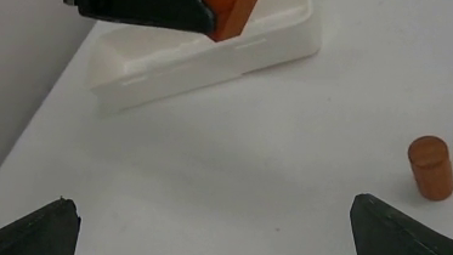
which way does the small orange-brown cylinder near (429,153) need to move to get to the orange-brown wood block near (232,1)? left or right? -> left
Toward the small orange-brown cylinder near (429,153) in the image: is the orange-brown wood block near (232,1) moved up or down? -> down
is the small orange-brown cylinder near (429,153) more than 6.5 centimeters across -> Nope
